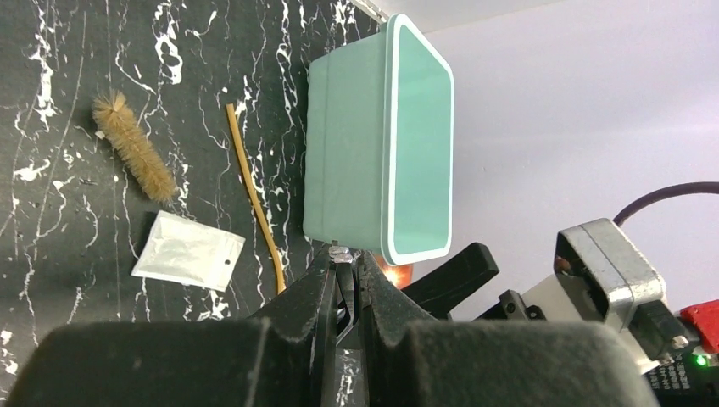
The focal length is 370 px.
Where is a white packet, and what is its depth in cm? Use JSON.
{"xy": [191, 252], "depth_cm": 34.5}
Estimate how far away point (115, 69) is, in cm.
29.5
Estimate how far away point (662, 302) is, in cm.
15.0
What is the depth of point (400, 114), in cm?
62.9
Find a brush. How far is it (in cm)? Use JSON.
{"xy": [113, 114], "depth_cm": 27.1}
